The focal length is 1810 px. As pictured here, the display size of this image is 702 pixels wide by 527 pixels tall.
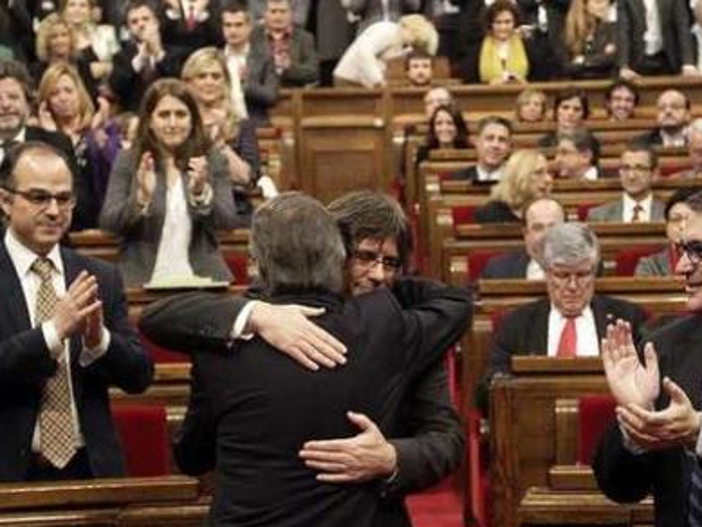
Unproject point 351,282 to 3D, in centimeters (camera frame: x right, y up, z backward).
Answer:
(0, -3, -282)

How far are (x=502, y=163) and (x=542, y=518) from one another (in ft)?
15.5

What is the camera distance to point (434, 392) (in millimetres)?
2764

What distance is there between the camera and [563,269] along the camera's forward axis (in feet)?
16.1

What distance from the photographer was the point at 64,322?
3194 mm

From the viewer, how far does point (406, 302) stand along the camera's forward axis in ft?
9.10

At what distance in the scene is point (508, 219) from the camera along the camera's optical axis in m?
6.98

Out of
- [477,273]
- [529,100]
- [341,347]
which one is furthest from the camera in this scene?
[529,100]

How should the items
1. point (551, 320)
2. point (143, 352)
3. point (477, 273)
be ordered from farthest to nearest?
point (477, 273), point (551, 320), point (143, 352)

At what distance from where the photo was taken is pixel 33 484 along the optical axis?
316 centimetres

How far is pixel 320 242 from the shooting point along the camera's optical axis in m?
2.63

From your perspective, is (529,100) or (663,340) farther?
(529,100)

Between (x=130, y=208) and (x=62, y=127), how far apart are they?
112 cm

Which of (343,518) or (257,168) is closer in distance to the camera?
(343,518)

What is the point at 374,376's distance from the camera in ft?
8.57

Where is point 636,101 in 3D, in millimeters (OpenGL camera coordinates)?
(1603, 908, -10217)

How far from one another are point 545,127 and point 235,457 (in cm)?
682

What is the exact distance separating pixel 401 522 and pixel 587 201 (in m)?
4.99

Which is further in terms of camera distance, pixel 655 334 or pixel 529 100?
pixel 529 100

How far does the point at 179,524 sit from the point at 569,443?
1.28 m

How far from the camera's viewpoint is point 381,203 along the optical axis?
2.84 meters

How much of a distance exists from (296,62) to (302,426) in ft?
26.7

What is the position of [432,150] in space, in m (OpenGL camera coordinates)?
(0.39, 0.55, -8.82)
